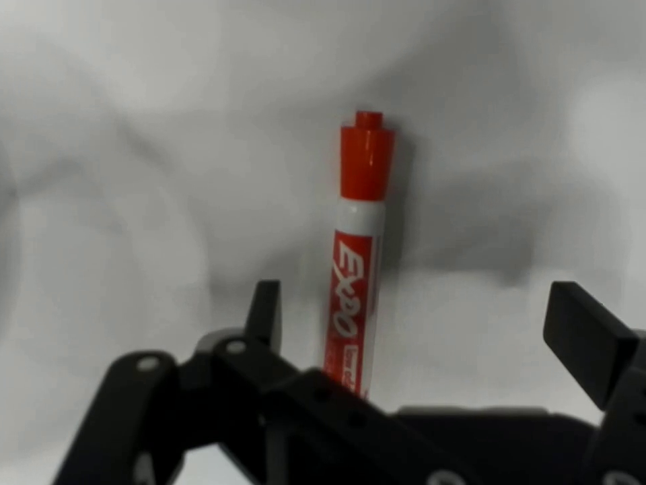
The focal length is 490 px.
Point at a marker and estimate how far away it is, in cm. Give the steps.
Location: (365, 140)
Edges: (333, 251), (381, 255)
Apparent span = √((381 - 333)² + (255 - 251)²) = 48 px
Physical span ≈ 1.6 cm
Distance = focal length × physical span / apparent span = 490 × 1.6 / 48 = 16.3 cm
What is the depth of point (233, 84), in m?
0.165
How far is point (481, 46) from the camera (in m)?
0.163
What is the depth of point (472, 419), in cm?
9.4
